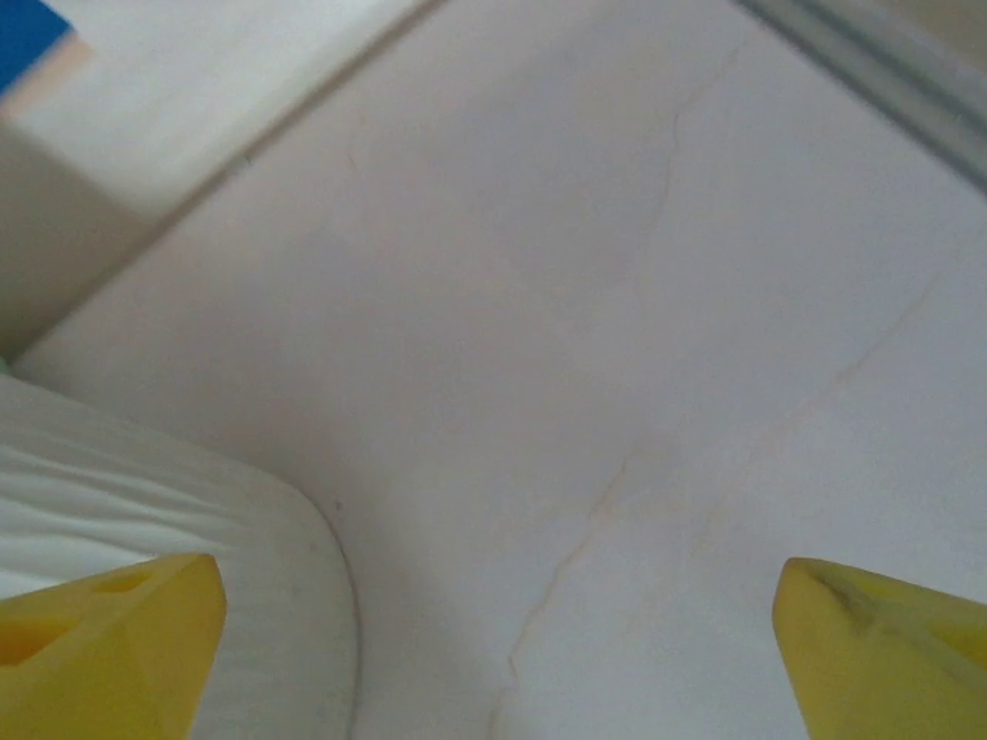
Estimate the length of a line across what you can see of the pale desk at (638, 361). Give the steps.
Physical span ≈ 34.1 cm
Opposite edges: (358, 604), (902, 134)
Apparent span = √((902 − 358)² + (604 − 134)²) = 719 px
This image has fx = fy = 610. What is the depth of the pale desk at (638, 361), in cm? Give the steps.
Distance from the camera = focal length × physical span ÷ apparent span = 610 × 34.1 ÷ 719 = 28.9 cm
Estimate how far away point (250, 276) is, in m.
0.438
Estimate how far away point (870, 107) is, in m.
0.285
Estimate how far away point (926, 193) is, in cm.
25.7
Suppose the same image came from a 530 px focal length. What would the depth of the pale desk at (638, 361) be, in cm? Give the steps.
Distance from the camera = focal length × physical span ÷ apparent span = 530 × 34.1 ÷ 719 = 25.1 cm
